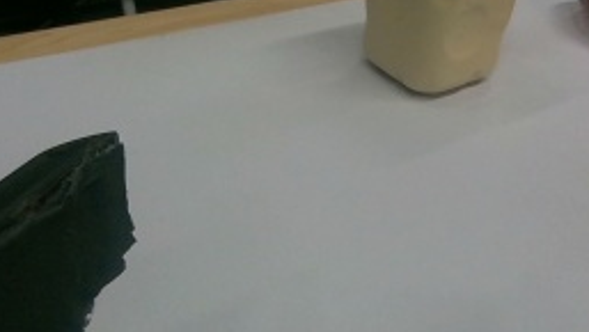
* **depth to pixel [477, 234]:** 10 inches
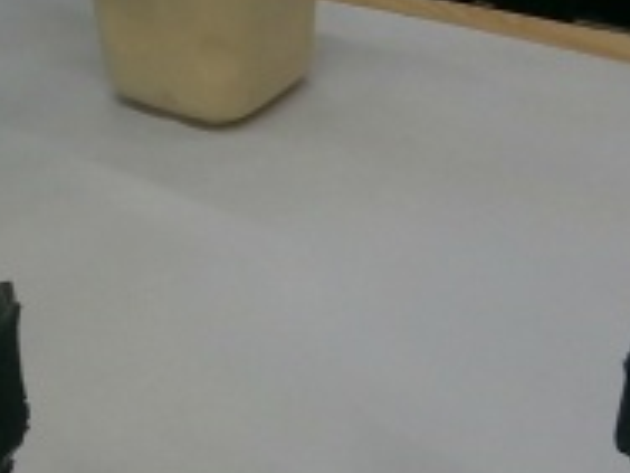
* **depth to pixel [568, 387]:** 8 inches
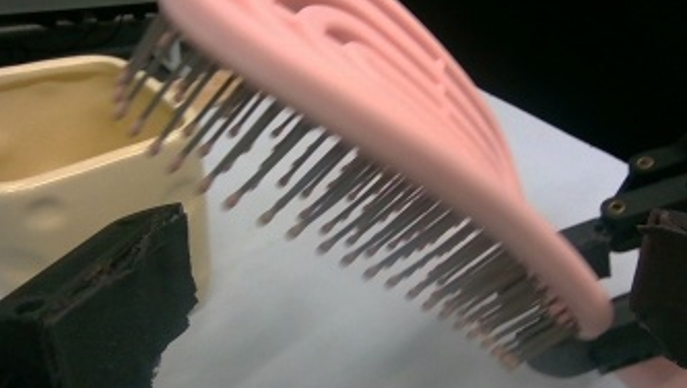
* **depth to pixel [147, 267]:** 3 inches
